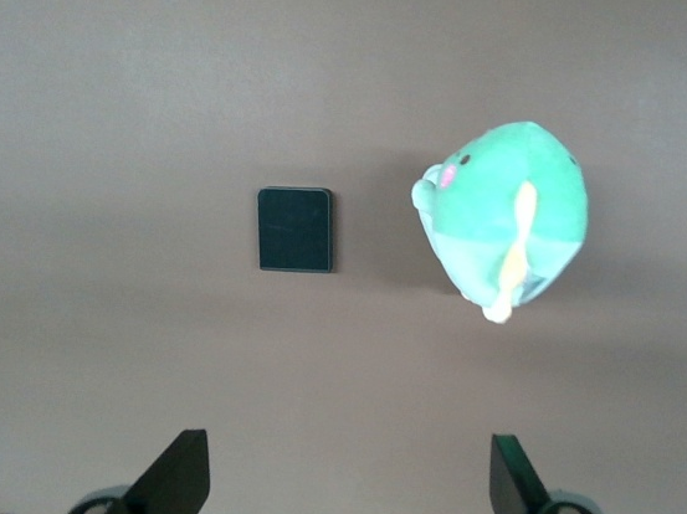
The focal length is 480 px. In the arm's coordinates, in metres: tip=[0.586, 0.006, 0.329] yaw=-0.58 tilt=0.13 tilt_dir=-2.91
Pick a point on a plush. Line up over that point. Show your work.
Plush: at (502, 206)
Where the gripper would land: (400, 261)
Error right in the picture ~ 0.072 m
Error up in the picture ~ 0.069 m
Picture right, in the arm's axes = (cos(yaw), sin(yaw)) = (cos(-0.58), sin(-0.58)) = (0.836, -0.548)
Picture up, in the arm's axes = (-sin(yaw), cos(yaw)) = (0.548, 0.836)
Move = error right * picture right + error up * picture up = 0.072 * (0.836, -0.548) + 0.069 * (0.548, 0.836) = (0.098, 0.018) m
Goal = tip + move = (0.586, 0.006) + (0.098, 0.018) = (0.684, 0.024) m
Distance to move = sqrt(0.098**2 + 0.018**2) = 0.100 m
Lined up before moving (within 0.02 m)? 0.100 >= 0.02, so no
